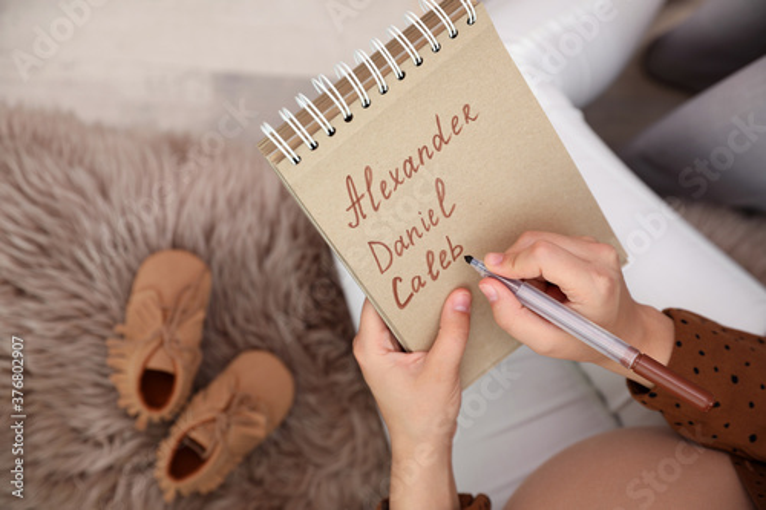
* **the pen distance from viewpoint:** 27.3 cm
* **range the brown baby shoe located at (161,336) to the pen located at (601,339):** 32.1 cm
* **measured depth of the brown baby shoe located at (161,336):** 47.1 cm
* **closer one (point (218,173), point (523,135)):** Point (523,135)
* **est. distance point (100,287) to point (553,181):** 34.6 cm
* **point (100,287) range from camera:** 48.4 cm
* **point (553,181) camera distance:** 30.5 cm
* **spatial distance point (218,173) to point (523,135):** 30.9 cm
